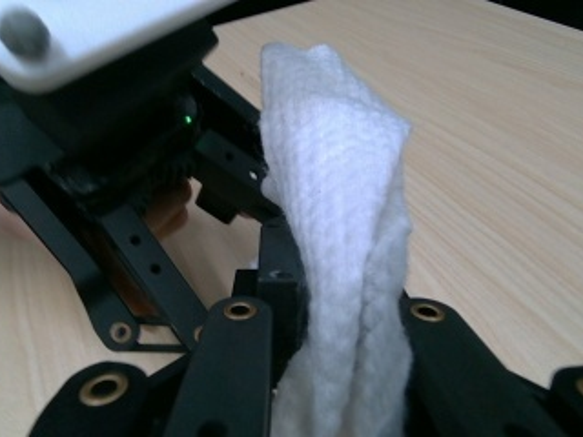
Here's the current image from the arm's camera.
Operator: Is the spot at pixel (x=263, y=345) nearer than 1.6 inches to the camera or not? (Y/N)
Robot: N.
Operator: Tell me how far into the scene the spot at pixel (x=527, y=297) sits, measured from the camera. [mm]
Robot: 187 millimeters.
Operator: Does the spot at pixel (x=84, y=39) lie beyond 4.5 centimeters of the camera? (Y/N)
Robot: Y.
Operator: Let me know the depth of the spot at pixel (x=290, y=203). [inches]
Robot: 3.4 inches.
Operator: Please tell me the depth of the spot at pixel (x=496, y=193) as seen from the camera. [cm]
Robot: 23.3 centimeters.
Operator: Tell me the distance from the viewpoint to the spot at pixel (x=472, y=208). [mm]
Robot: 226 millimeters.
